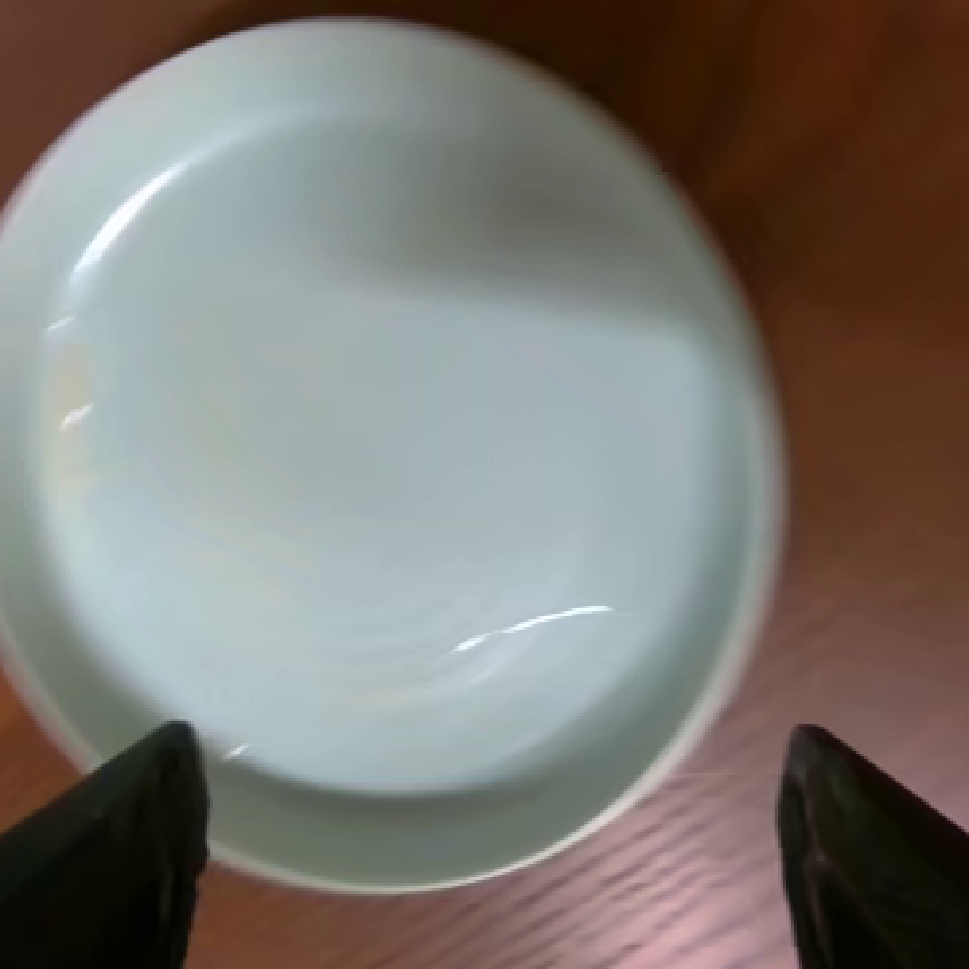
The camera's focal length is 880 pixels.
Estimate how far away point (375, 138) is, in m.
0.190
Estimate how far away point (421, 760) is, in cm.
21.1
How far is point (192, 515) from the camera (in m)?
0.220
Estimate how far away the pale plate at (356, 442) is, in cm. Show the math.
True span: about 18.5 cm
Opposite edges: (133, 82), (584, 834)
Apparent span = sqrt((584 - 133)^2 + (834 - 82)^2) = 877 px
Distance from the camera = focal length * true span / apparent span = 880 * 18.5 / 877 = 18.6 cm
